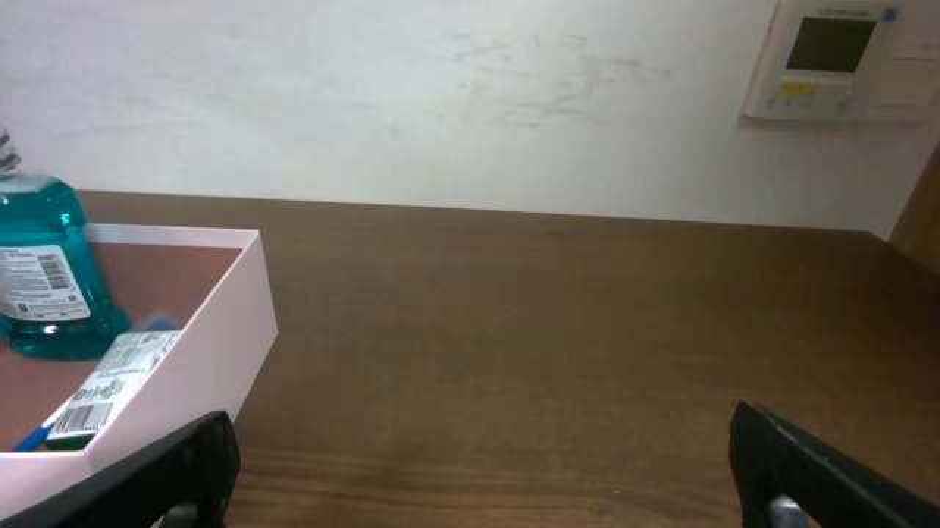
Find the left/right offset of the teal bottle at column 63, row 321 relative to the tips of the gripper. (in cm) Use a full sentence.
Lining my fingers up with the teal bottle at column 63, row 321 takes a sideways move of 27.8 centimetres left.
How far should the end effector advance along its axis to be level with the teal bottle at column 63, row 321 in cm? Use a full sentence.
The approach depth from the fingertips to the teal bottle at column 63, row 321 is about 20.4 centimetres.
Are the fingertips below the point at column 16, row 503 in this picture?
No.
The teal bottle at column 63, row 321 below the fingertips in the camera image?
No.
